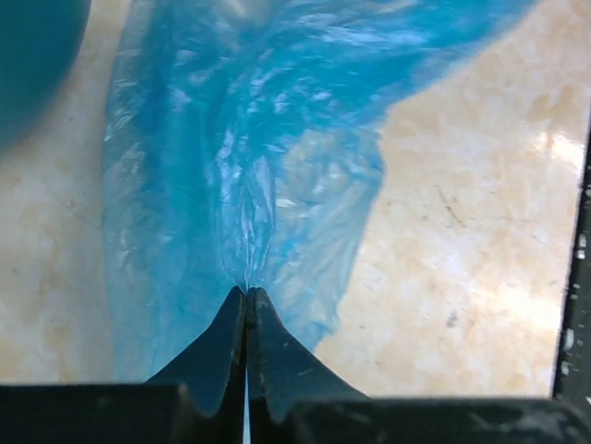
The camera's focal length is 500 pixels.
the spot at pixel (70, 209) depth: 9.4 inches
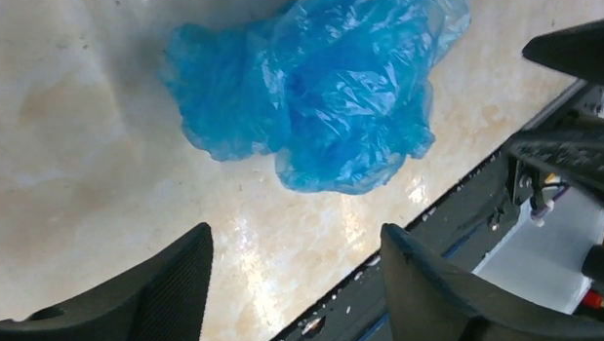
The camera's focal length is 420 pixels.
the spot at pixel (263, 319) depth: 9.6 inches
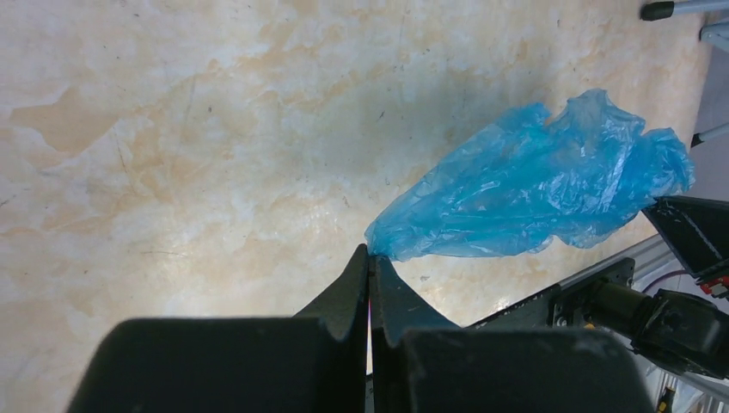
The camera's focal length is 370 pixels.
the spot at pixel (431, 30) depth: 11.3 inches
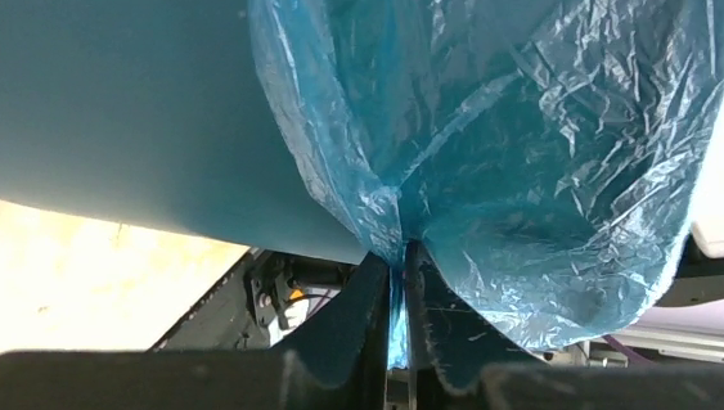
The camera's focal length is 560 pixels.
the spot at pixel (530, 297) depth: 5.1 inches
